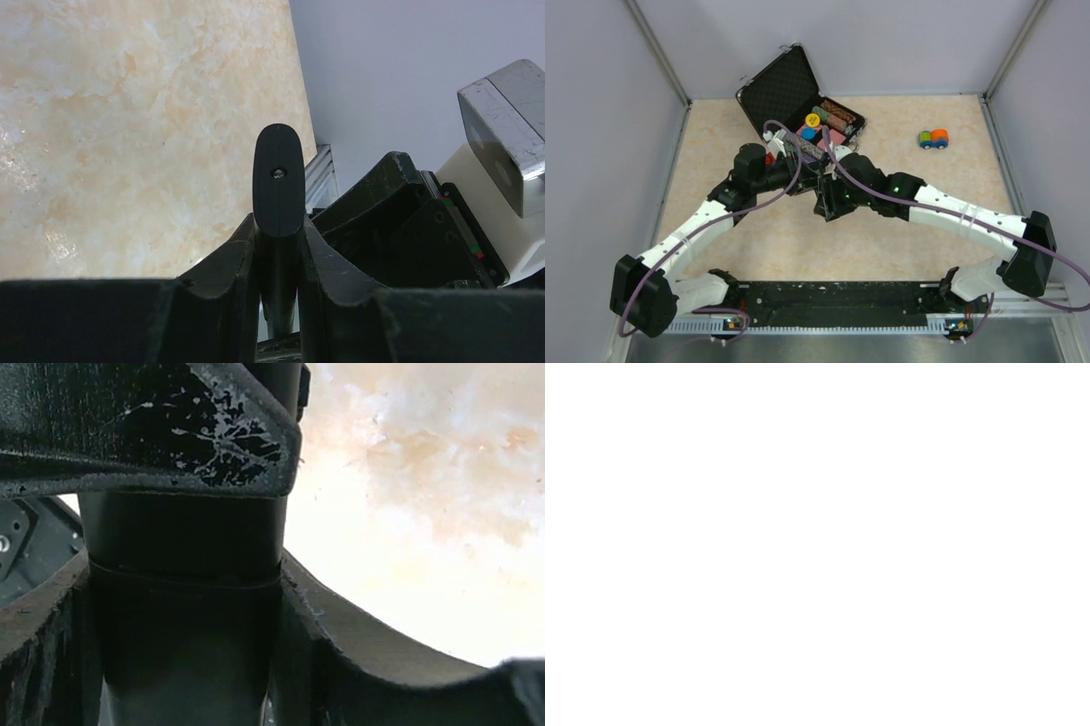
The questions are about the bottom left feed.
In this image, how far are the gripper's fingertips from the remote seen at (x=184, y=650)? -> 4.3 cm
